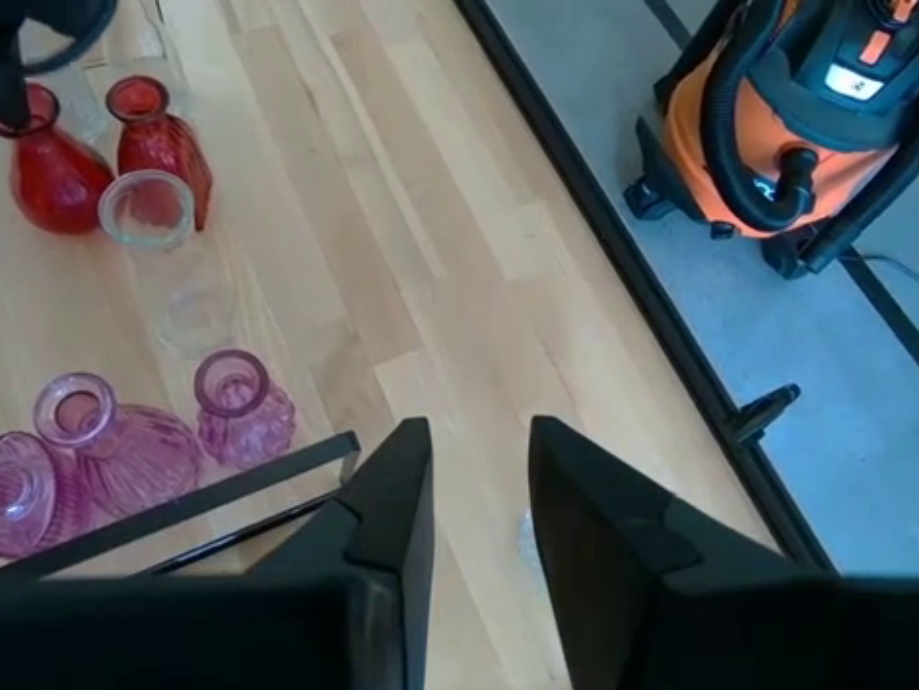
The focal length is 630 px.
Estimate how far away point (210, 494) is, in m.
0.40
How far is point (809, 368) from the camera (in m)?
1.55
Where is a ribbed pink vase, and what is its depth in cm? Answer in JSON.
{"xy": [133, 444], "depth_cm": 35.9}
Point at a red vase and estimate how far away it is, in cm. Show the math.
Location: (59, 172)
Endpoints: (19, 129), (95, 228)
Span in the image = sqrt((95 - 19)**2 + (228 - 129)**2) = 125 px
Real span ~ 8.3 cm
Depth = focal length * real span / span in the image = 630 * 8.3 / 125 = 41.8 cm
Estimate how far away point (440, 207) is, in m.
0.57
